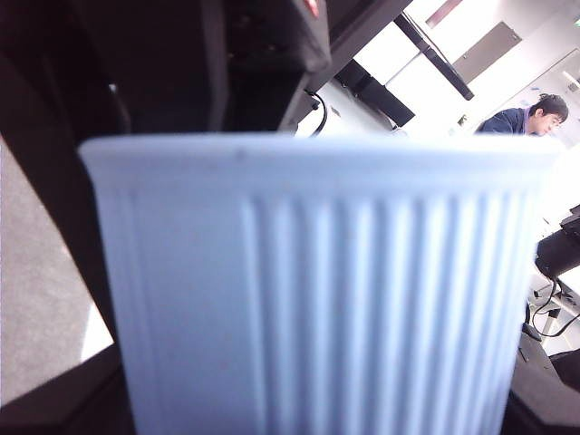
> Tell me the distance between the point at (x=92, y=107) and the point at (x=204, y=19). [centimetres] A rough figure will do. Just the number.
3
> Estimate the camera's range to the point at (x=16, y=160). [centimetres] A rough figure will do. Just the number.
7
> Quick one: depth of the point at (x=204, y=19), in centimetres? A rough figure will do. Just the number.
5
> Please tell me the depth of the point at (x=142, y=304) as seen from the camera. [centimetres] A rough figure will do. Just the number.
6
